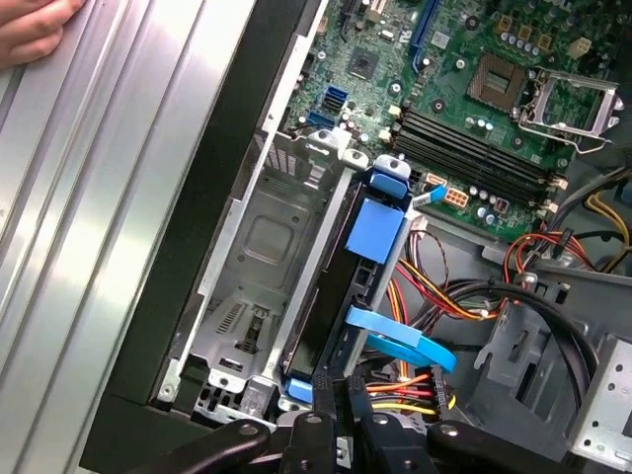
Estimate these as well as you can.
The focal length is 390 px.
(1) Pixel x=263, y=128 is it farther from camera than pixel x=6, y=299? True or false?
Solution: false
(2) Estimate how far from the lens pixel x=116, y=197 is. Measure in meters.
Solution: 0.332
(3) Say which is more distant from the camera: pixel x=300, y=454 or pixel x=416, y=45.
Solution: pixel x=416, y=45
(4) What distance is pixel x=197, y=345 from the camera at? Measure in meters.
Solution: 0.194
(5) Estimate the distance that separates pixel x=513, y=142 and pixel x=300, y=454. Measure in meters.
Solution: 0.326
